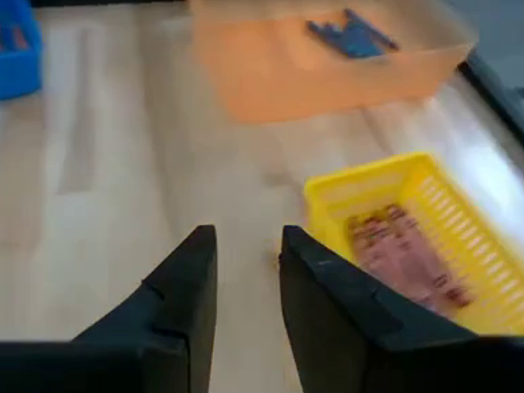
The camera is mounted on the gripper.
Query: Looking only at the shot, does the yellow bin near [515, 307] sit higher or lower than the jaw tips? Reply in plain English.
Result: The yellow bin near [515, 307] is lower in the shot.
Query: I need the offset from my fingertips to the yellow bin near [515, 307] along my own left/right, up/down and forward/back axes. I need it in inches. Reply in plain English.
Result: Your fingertips get to the yellow bin near [515, 307] if you move the hand 7.4 inches to the right, 5.1 inches down and 5.8 inches forward.
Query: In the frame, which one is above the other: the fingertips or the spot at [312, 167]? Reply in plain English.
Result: The spot at [312, 167] appears above the fingertips in the frame.
